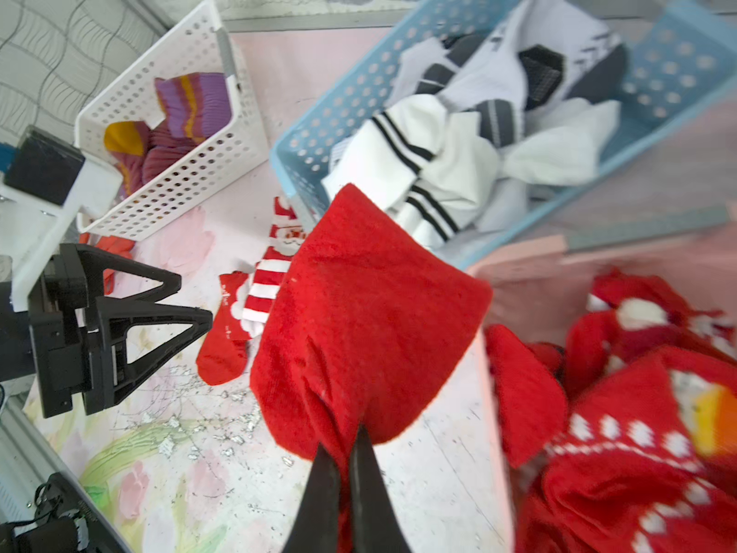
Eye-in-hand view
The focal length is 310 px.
* **depth order the white basket located at 187,181 vs the plain red sock located at 370,311 - farther:** The white basket
* **nearer item, the spot at 462,202 vs the spot at 256,50:** The spot at 462,202
* **lens-to-spot at 323,80 distance:** 40.9 centimetres
* **distance camera to the spot at 608,320:** 22.2 centimetres
* **the spot at 18,155/the spot at 578,36 farther from lens:** The spot at 578,36
* **the spot at 220,451 depth estimate:** 36.2 centimetres
